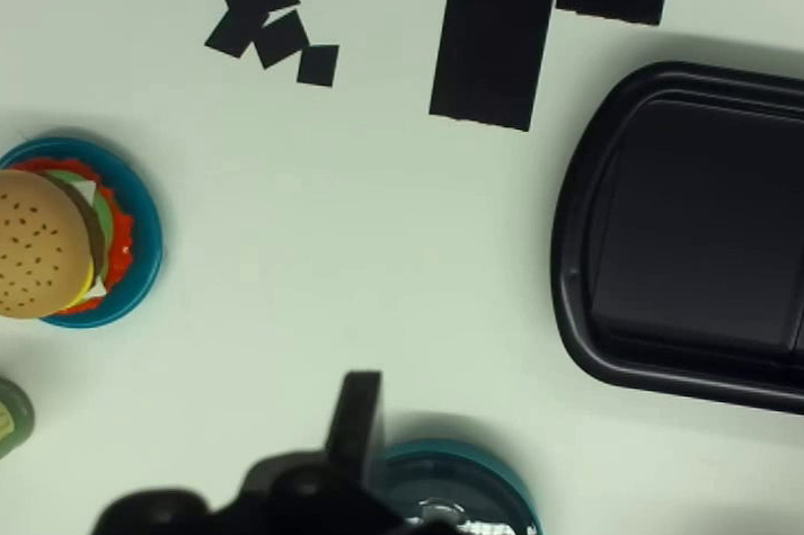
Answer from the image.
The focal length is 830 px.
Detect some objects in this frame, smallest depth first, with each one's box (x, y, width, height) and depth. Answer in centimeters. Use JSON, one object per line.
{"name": "black tape piece", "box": [254, 10, 55, 59], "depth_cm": 40.2}
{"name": "black tape piece", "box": [205, 9, 63, 50], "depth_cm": 40.3}
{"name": "black tape piece", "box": [297, 45, 41, 42], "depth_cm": 40.5}

